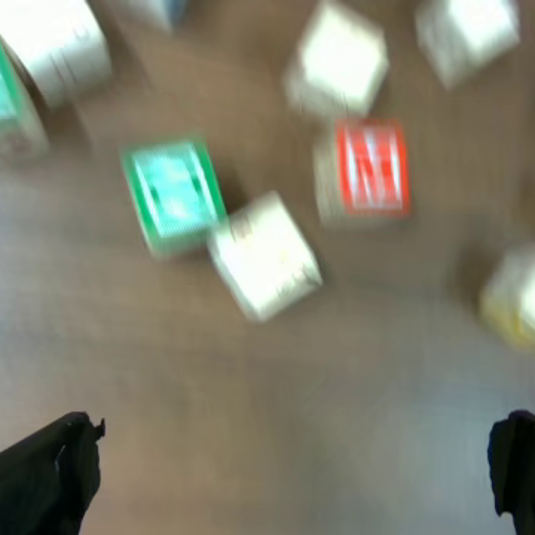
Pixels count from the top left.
Is the gripper lined up with the white cube at (336, 73) to within 2 centimetres? Format: JSON
Answer:
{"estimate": false}
How far off is the green-faced cube at (171, 176) from the hand's fingertips in centimeters? Format: JSON
Answer:
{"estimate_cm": 11}
